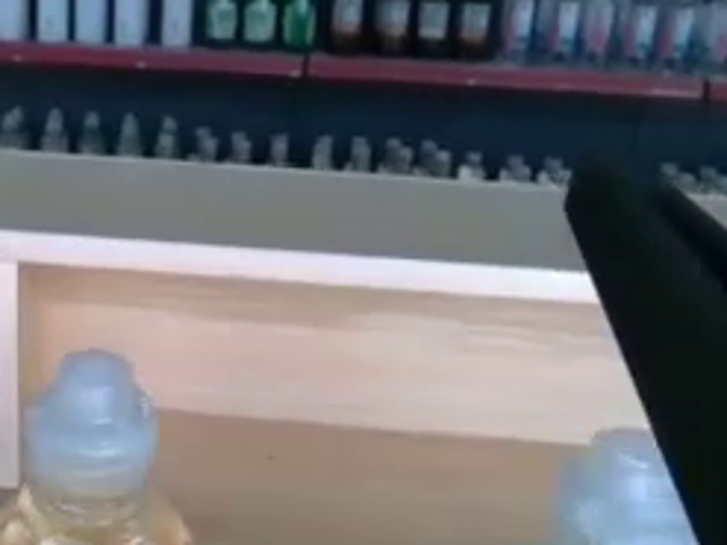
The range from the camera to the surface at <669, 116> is 219.8 centimetres.
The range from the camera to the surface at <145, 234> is 47.0 centimetres.
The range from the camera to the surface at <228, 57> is 190.9 centimetres.
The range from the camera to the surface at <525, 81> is 195.6 centimetres.
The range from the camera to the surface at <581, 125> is 218.8 centimetres.
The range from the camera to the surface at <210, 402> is 61.2 centimetres.
